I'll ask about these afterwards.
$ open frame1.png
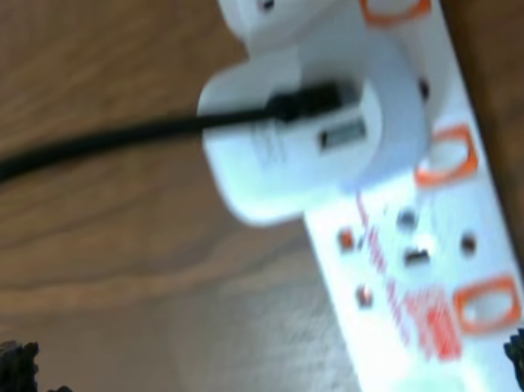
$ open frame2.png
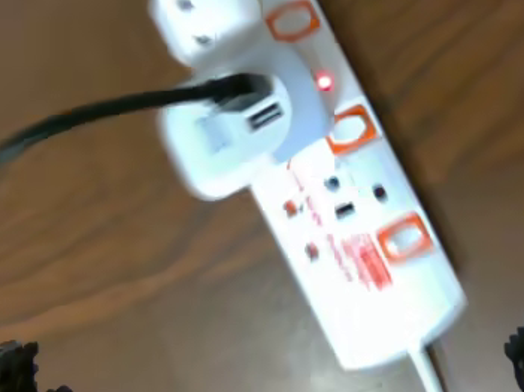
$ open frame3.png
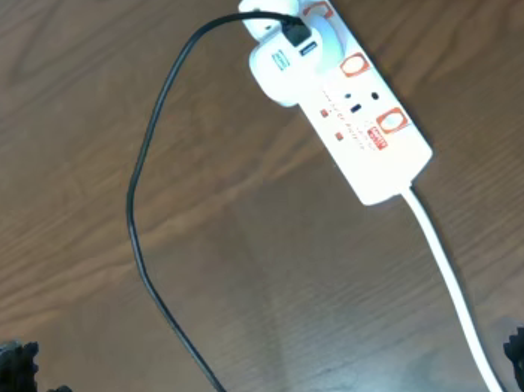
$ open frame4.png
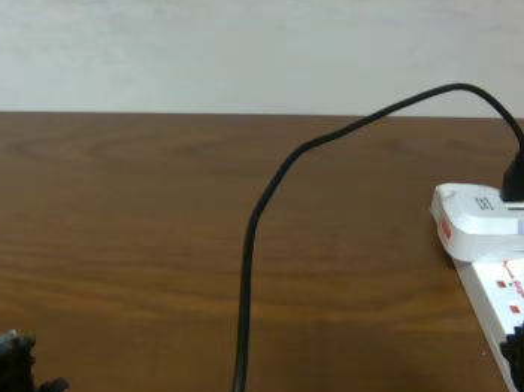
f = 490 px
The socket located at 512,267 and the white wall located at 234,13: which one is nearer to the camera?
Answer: The closer one is the socket.
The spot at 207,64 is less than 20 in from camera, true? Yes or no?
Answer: No.
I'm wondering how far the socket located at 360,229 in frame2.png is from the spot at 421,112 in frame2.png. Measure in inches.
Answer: I'd say 2.5 in.
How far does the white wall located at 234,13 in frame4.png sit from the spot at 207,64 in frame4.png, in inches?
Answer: Roughly 2.8 in.
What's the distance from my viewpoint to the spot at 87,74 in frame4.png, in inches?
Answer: I'd estimate 24.3 in.
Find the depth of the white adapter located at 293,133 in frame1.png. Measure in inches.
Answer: Somewhere near 5.5 in.
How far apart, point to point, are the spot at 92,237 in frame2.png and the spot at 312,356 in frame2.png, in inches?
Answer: About 5.7 in.
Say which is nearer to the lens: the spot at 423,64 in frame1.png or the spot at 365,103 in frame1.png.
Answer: Should be the spot at 365,103 in frame1.png.
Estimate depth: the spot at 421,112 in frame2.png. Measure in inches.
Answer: Estimated at 8.9 in.
